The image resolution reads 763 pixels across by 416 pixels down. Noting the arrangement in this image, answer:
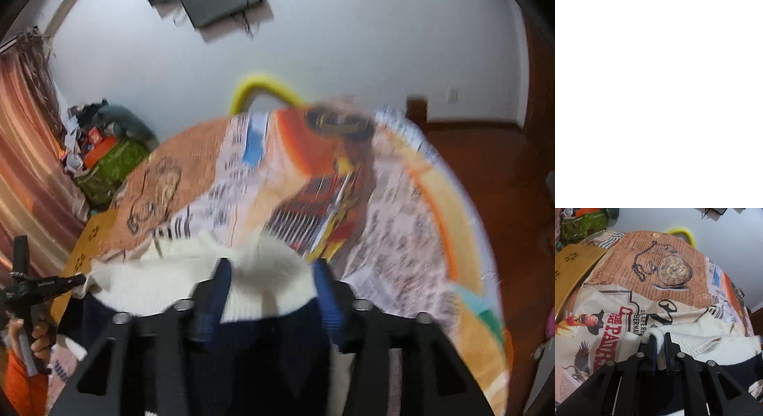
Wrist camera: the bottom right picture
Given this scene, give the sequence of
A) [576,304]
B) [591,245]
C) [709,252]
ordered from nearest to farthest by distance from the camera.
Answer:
[576,304], [591,245], [709,252]

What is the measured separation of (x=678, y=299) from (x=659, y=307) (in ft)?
0.238

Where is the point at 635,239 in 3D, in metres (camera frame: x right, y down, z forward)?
(-0.101, -0.310, 0.330)

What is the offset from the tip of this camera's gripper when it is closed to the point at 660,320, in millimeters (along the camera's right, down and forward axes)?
(2, -15, 95)

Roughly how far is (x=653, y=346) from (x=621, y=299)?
19.4cm

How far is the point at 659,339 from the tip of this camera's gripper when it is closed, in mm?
23

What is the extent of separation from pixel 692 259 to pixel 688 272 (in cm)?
10.9

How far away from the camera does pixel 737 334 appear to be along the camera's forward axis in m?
0.241

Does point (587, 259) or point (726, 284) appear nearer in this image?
point (587, 259)

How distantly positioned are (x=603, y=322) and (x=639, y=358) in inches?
6.65

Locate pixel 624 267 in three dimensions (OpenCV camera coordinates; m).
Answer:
(-0.113, -0.143, 0.279)

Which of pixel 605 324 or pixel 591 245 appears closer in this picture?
pixel 605 324

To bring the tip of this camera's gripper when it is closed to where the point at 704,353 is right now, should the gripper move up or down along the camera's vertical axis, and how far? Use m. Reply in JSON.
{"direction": "down", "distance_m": 0.033}

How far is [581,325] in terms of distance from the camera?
0.162 metres

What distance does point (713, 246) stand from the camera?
873mm

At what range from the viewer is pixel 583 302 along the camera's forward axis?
7.40 inches

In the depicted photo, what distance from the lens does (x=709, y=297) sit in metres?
0.314

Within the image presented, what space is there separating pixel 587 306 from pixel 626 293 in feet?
0.383

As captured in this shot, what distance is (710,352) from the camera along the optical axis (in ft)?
0.467

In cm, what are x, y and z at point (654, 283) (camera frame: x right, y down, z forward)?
(-1.6, -9.5, 31.9)

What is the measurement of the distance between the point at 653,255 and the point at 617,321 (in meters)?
0.281

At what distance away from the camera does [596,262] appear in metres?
0.312

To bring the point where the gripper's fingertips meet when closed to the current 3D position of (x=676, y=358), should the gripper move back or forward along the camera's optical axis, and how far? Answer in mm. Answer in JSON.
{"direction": "back", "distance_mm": 54}

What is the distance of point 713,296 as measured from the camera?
0.318m

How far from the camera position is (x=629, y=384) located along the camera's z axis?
0.047 meters

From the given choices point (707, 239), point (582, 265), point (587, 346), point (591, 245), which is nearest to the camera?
point (587, 346)

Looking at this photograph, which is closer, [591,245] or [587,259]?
[587,259]
